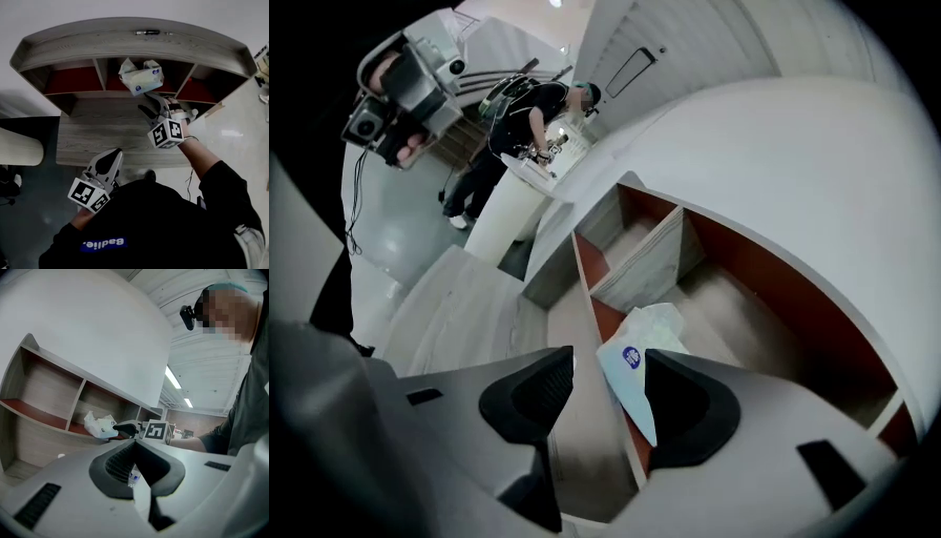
Q1. Depth check: is the tissue pack located at (636, 358) in front of pixel (585, 393) from the camera's point of view?
A1. Yes.

Q2. Guess how far pixel (551, 281) is from the lens. [inches]
A2. 24.0

Q3. At what distance from the camera does pixel (716, 216) appear? [inches]
A3. 6.7

Q4. the camera and pixel (524, 290) more than 10 inches apart?
A4. Yes.

